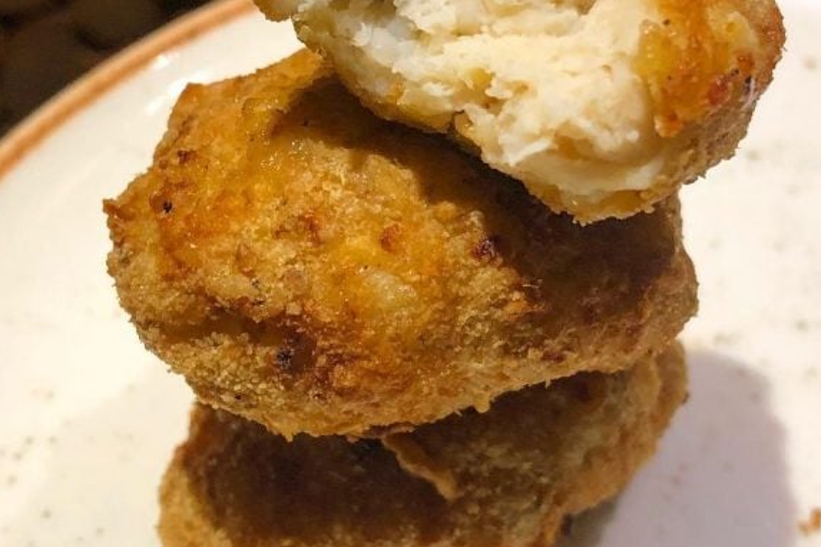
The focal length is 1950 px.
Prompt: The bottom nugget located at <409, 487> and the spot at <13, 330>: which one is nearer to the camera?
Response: the bottom nugget located at <409, 487>

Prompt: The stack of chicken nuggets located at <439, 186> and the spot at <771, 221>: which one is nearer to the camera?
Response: the stack of chicken nuggets located at <439, 186>

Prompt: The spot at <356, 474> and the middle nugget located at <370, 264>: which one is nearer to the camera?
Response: the middle nugget located at <370, 264>

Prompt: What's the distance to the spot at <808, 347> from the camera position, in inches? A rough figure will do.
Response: 8 in

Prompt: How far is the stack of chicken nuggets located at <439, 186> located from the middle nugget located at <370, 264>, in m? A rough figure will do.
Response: 0.01 m

